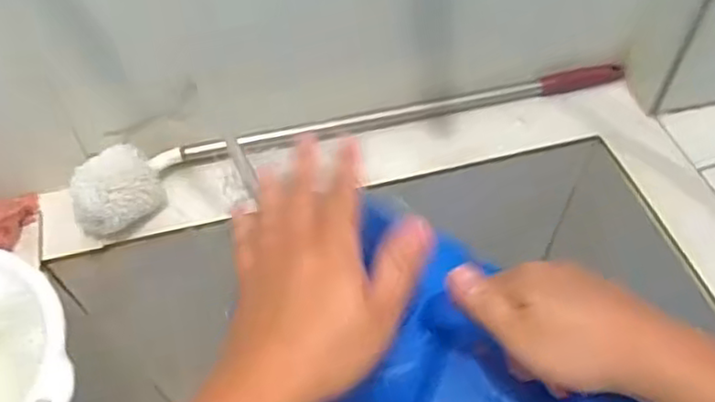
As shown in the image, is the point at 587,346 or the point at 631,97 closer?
the point at 587,346

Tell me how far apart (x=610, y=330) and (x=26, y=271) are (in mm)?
432

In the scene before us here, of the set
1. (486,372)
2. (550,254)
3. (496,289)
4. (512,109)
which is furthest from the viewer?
(550,254)

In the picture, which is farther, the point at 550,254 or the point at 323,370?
the point at 550,254

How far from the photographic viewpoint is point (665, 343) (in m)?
0.35

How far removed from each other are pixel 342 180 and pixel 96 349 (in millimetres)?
342

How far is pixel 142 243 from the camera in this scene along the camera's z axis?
638 mm

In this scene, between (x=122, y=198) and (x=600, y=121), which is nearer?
(x=122, y=198)

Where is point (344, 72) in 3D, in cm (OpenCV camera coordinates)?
(-1.3, -12.9, 66.3)

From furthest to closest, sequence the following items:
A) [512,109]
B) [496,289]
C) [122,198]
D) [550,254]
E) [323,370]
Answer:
[550,254] > [512,109] > [122,198] > [496,289] > [323,370]

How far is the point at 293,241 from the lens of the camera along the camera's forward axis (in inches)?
15.27

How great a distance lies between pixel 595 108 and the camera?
0.73m

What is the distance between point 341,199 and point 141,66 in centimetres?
30.7

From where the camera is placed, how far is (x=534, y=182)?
0.82 metres

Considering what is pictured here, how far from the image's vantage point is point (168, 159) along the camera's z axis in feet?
2.15

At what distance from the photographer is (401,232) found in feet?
1.25

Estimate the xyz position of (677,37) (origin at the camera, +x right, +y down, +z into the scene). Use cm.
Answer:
(30.8, -15.8, 63.6)

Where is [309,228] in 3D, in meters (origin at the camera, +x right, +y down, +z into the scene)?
(-0.028, 0.016, 0.389)

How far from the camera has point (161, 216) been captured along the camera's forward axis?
64.9cm

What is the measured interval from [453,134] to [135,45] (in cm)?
32.5

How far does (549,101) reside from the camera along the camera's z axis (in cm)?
73.7

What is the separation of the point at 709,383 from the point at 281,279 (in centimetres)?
23.0
